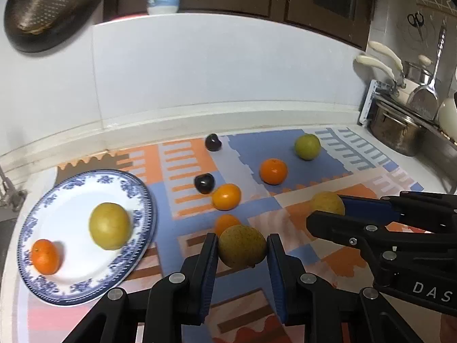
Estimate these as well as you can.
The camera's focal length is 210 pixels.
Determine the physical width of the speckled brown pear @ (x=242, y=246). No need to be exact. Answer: Roughly 3 cm
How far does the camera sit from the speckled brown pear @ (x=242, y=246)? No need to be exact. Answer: Roughly 11 cm
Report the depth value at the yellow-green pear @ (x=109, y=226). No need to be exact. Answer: Roughly 17 cm
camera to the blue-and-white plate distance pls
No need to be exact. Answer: Roughly 24 cm
